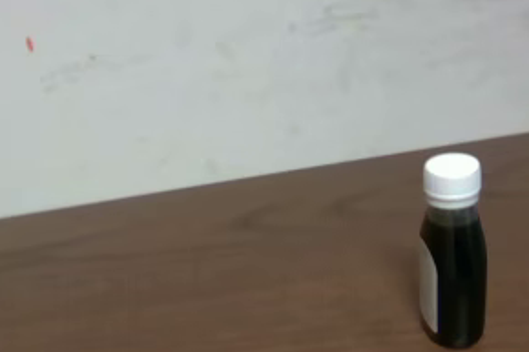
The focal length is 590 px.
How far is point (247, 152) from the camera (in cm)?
60.4
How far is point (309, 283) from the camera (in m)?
0.440
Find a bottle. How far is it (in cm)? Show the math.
Pixel: (453, 261)
Edge pixels: (420, 250), (484, 250)
Apparent size = 484 - 420 = 64 px
Physical size ~ 3.5 cm
Distance from the camera = focal length * physical size / apparent size = 590 * 3.5 / 64 = 32.3 cm
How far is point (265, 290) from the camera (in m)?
0.442
